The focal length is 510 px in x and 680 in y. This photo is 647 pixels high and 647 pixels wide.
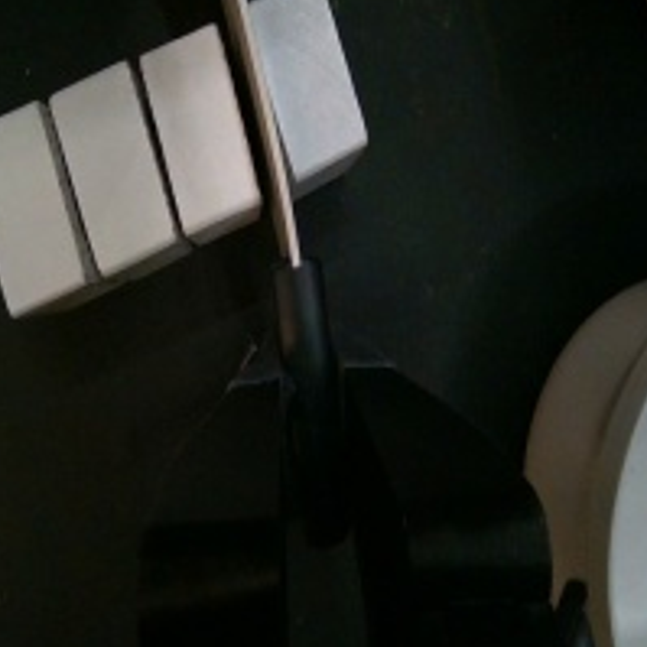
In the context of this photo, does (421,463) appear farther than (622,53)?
No

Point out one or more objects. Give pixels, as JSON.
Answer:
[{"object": "thin rod", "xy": [258, 99]}]

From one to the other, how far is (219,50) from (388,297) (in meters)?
0.09

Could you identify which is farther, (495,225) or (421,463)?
(495,225)

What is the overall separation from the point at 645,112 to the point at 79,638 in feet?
0.82

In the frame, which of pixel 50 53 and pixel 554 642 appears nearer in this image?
pixel 554 642

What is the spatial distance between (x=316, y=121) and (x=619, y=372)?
101 mm

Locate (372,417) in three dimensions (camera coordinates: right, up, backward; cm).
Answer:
(0.9, -1.4, -10.1)

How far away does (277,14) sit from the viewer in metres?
0.14

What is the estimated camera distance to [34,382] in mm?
169

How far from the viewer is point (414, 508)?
0.08 meters

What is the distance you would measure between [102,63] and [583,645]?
20.3 cm

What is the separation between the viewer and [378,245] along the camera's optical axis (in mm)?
184

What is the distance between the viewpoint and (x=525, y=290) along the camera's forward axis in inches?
7.52

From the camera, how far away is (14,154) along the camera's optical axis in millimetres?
135

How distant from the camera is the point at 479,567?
0.245ft

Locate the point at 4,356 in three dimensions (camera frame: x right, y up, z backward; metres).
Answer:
(-0.109, -0.008, -0.168)

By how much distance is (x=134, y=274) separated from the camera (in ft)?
0.52
